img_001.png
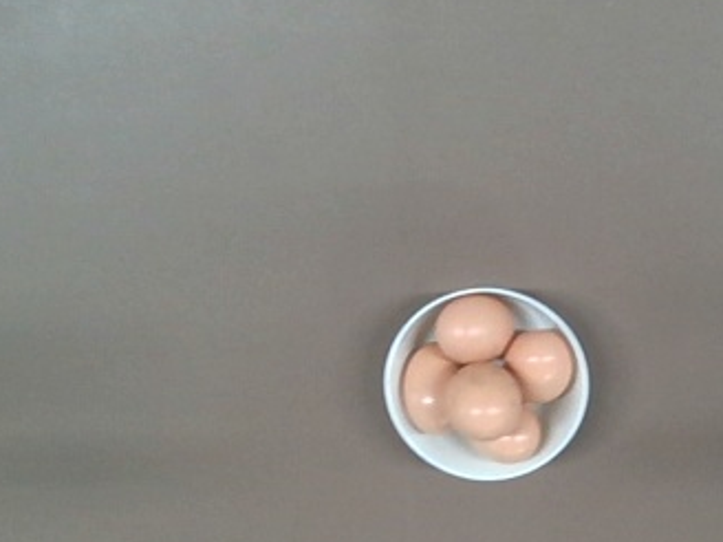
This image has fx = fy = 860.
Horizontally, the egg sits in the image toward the right.
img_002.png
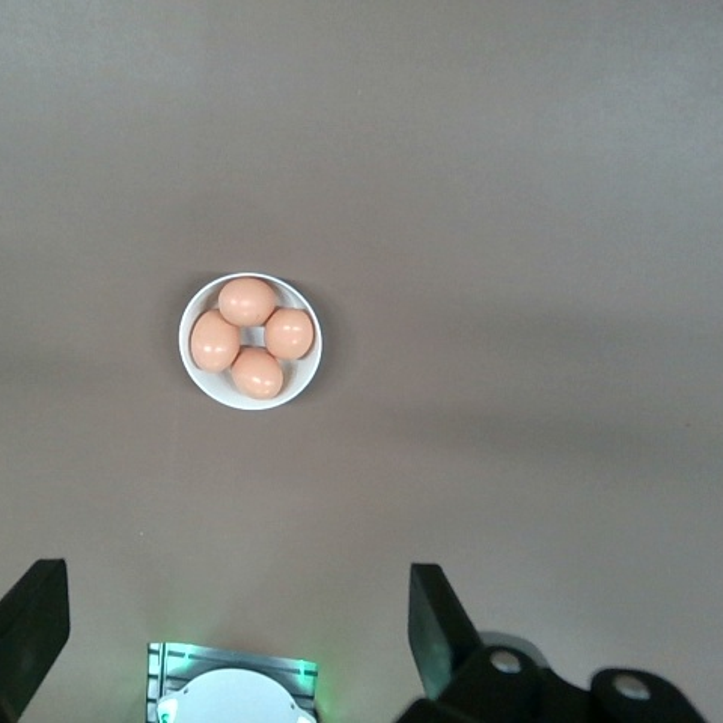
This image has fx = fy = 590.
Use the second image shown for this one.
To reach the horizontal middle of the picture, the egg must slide right.
